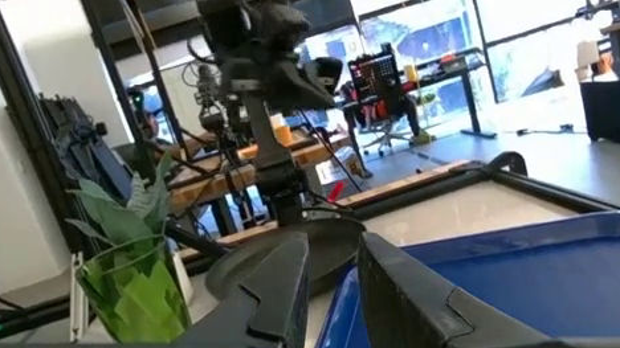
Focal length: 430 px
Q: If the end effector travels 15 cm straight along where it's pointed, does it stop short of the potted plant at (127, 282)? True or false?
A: True.
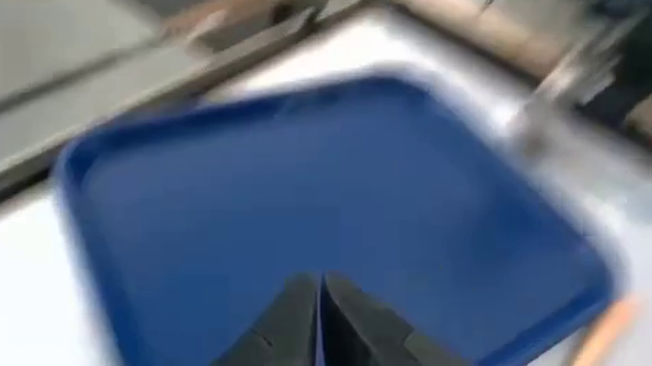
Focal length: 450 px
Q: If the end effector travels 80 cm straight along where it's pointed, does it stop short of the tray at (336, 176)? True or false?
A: False.
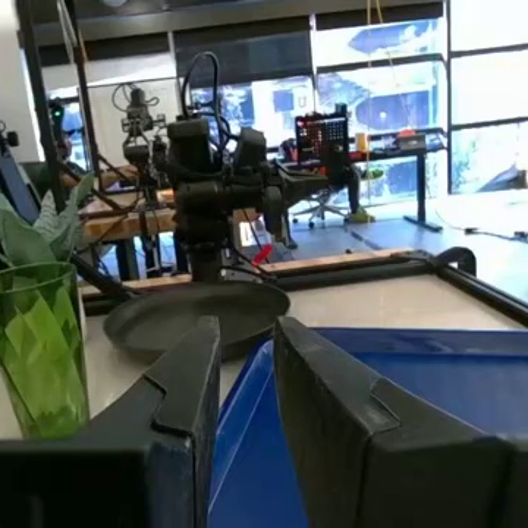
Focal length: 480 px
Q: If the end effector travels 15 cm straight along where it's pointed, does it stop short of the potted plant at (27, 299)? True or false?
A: True.
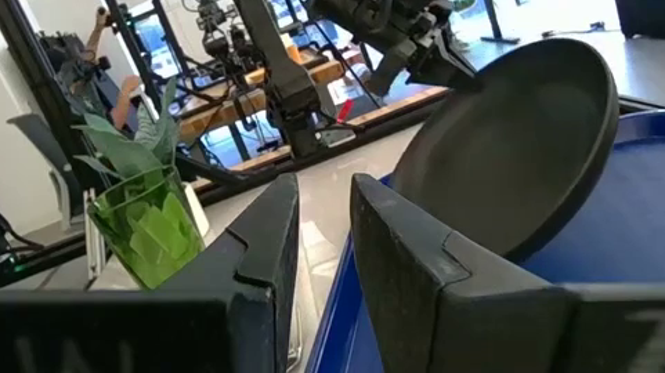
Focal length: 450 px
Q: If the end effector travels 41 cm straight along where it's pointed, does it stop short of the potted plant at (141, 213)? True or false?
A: False.
